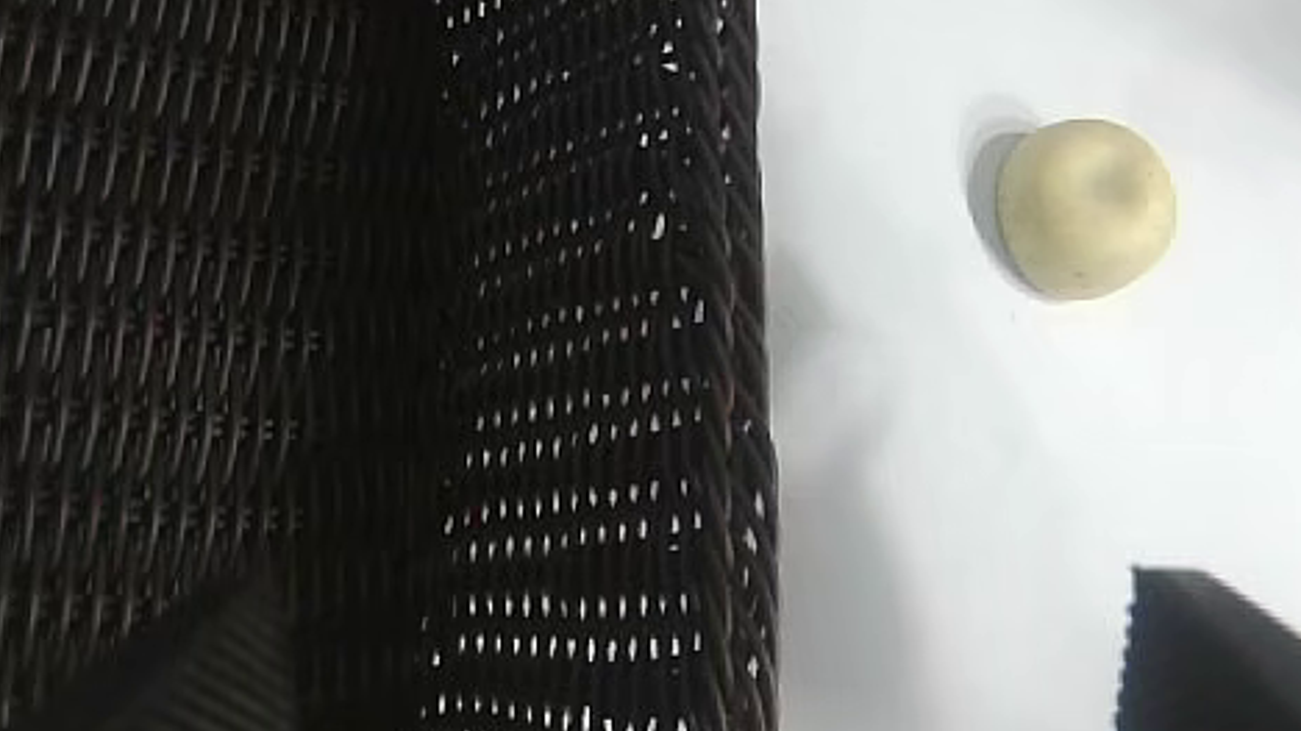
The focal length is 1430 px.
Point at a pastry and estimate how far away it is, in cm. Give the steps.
Pixel: (1091, 207)
Endpoints: (1086, 120), (1086, 298)
Size in the image = 298 - 120 = 178 px
Physical size ~ 7.8 cm
Depth = focal length * physical size / size in the image = 1430 * 7.8 / 178 = 62.7 cm
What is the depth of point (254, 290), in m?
0.372
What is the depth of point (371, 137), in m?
0.406
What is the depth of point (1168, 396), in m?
0.645
